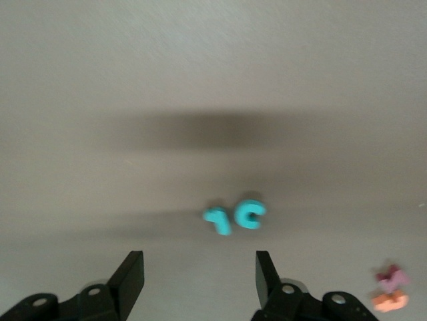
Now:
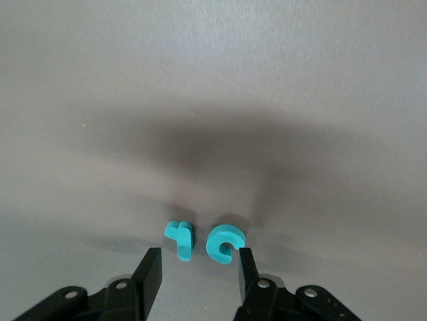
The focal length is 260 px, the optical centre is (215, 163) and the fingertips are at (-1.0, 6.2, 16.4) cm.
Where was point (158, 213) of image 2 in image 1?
[193, 199]
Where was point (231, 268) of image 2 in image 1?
[261, 231]
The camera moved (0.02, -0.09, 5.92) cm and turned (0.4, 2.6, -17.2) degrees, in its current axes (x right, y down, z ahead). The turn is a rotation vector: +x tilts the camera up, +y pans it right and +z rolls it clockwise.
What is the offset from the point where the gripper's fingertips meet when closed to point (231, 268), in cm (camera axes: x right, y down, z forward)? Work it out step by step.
In image 1: (261, 231)
Lens distortion: small
With the camera's turn undone = (261, 231) rotated by (-0.4, -2.6, 17.2) degrees = (227, 241)
Shift in y = 241 - 268 = -27 px
Pixels from centre = 241 - 163 = 78 px
Depth = (focal length × move down - pixels from centre × move ahead) / shift = (260 × (-0.09) - 78 × 5.92) / (-27) = (-23.4 - 461.76) / (-27) = -485.16 / (-27) = 18.0 cm
Right of the camera = (x - centre x) × depth / focal length = (231 - 215) × 18.0 / 260 = 1.1 cm
Down from the camera = (y - centre y) × depth / focal length = (268 - 163) × 18.0 / 260 = 7.3 cm
From the fingertips = (right, down, depth) - fingertips = (1.1, 7.3, 18.0) - (-1.0, 6.2, 16.4) = (2.1, 1.1, 1.6) cm
Would closing now pinch that exact spot? maybe
